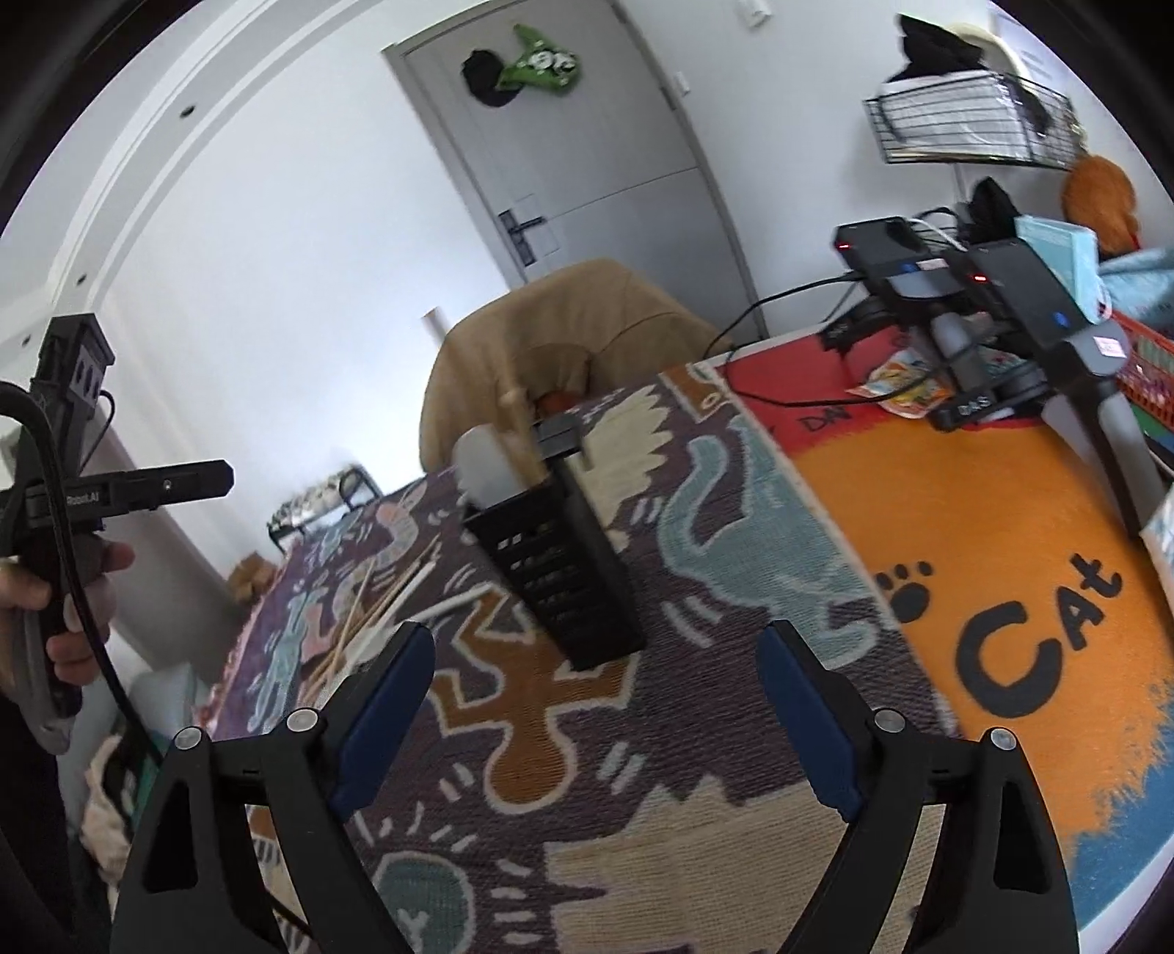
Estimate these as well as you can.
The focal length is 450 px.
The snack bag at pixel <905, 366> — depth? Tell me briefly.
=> The snack bag at pixel <905, 366> sits about 13.2 inches away.
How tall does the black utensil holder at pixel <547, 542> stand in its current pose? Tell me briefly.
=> It stands 4.8 inches high.
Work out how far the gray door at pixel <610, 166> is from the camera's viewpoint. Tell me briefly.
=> That's 50.7 inches.
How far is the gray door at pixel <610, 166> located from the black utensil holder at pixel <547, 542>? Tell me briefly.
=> roughly 64.7 inches
